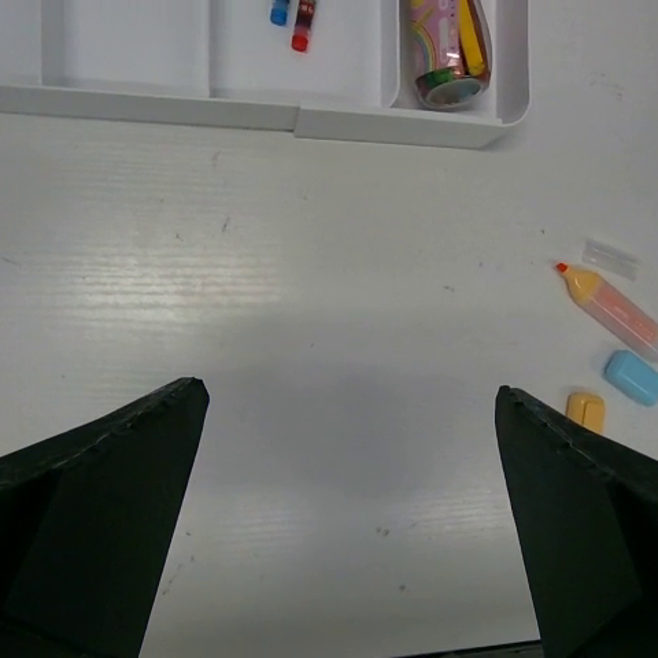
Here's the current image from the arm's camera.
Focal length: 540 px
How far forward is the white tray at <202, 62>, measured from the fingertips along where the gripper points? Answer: 9.1 in ahead.
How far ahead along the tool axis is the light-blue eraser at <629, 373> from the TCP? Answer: Around 5.0 in forward.
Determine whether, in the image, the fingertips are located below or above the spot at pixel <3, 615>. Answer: The fingertips appear above the spot at pixel <3, 615> in the image.
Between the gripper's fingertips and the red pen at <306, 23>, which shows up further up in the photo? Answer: In the photo, the red pen at <306, 23> appears further up.
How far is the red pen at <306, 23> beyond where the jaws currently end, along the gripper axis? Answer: 10.1 in forward.
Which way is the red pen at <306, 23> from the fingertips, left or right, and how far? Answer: From here, 1.3 in to the left.
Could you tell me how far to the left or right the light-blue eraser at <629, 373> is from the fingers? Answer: 7.1 in to the right, more or less.
